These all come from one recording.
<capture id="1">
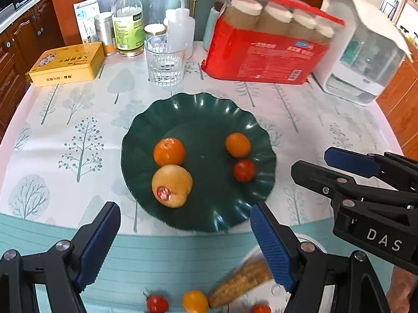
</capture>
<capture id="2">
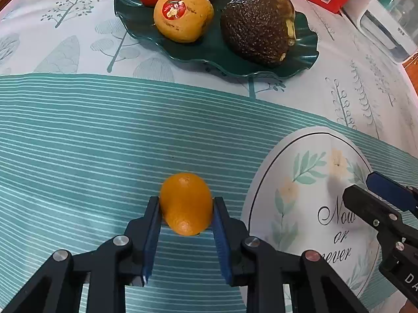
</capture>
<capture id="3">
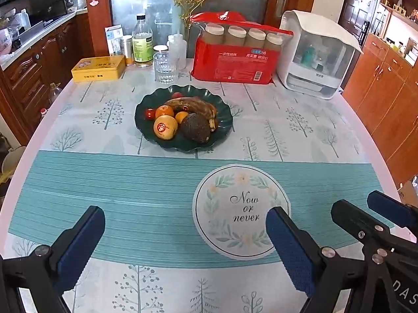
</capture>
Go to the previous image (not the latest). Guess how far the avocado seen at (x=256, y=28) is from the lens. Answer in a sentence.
It's 13 centimeters away.
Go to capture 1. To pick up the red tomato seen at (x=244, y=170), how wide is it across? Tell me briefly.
About 4 centimeters, judging by the image.
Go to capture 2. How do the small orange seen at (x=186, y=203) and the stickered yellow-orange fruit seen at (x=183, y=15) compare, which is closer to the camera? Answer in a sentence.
The small orange is closest.
